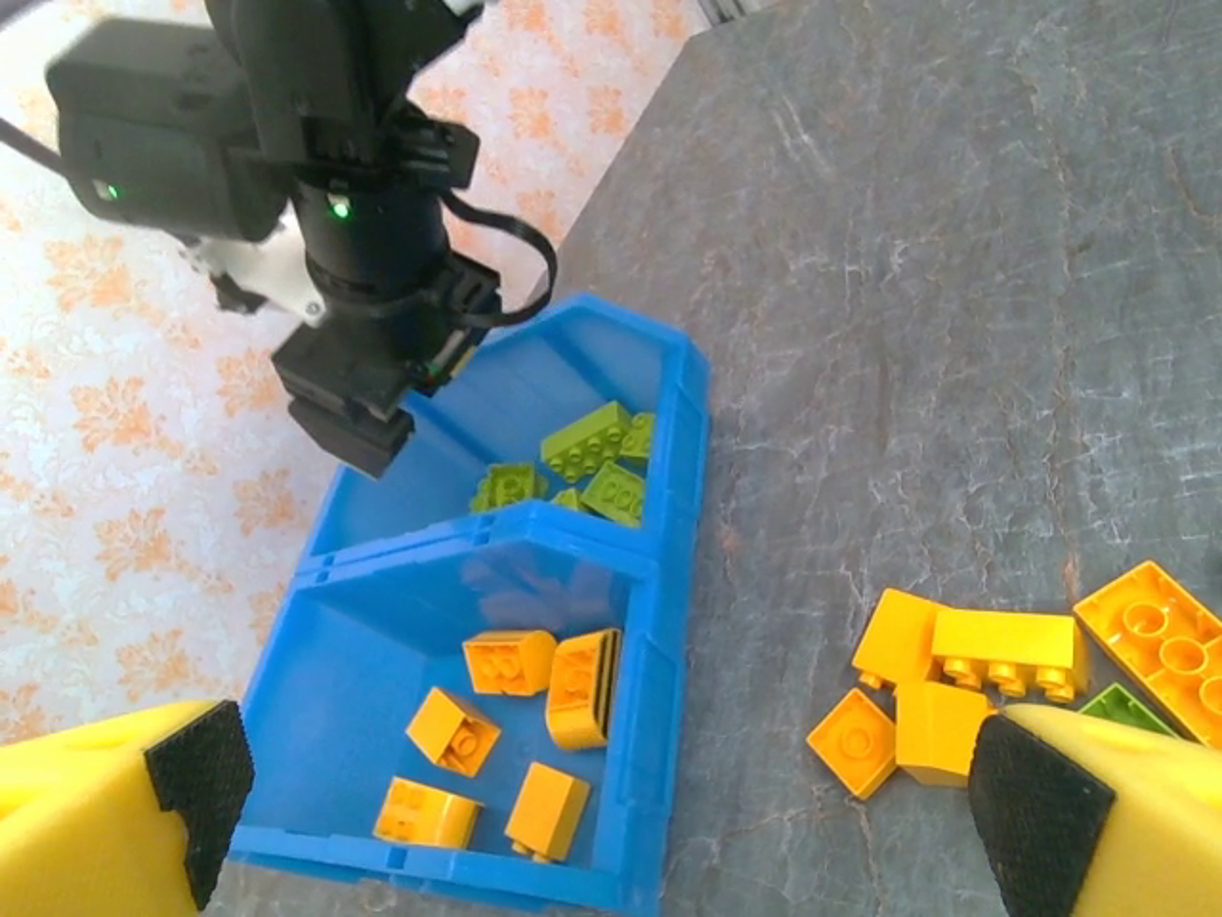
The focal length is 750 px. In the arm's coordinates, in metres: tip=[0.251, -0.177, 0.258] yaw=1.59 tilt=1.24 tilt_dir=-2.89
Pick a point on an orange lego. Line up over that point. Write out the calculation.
Orange lego: pixel (854, 736)
Where the gripper would land: below the image
Error right in the image ≈ -0.041 m
Error up in the image ≈ 0.083 m
Image right, in the arm's axes = (cos(yaw), sin(yaw)) = (cos(1.59), sin(1.59)) = (-0.019, 1.000)
Image up, in the arm's axes = (-sin(yaw), cos(yaw)) = (-1.000, -0.019)
Move = error right × image right + error up × image up = -0.041 × (-0.019, 1.000) + 0.083 × (-1.000, -0.019) = (-0.082, -0.043) m
New position = tip + move = (0.251, -0.177) + (-0.082, -0.043) = (0.169, -0.220) m
Distance to move = √((-0.082)² + (-0.043)²) = 0.093 m
Lined up before the move (within 0.02 m)? 0.093 ≥ 0.02, so no
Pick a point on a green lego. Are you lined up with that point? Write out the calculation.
Green lego: pixel (575, 449)
Where the gripper would land: below the image
Error right in the image ≈ -0.176 m
Error up in the image ≈ 0.296 m
Image right, in the arm's axes = (cos(yaw), sin(yaw)) = (cos(1.59), sin(1.59)) = (-0.019, 1.000)
Image up, in the arm's axes = (-sin(yaw), cos(yaw)) = (-1.000, -0.019)
Move = error right × image right + error up × image up = -0.176 × (-0.019, 1.000) + 0.296 × (-1.000, -0.019) = (-0.293, -0.182) m
New position = tip + move = (0.251, -0.177) + (-0.293, -0.182) = (-0.042, -0.359) m
Distance to move = √((-0.293)² + (-0.182)²) = 0.345 m
Lined up (within 0.02 m)? 0.345 ≥ 0.02, so no
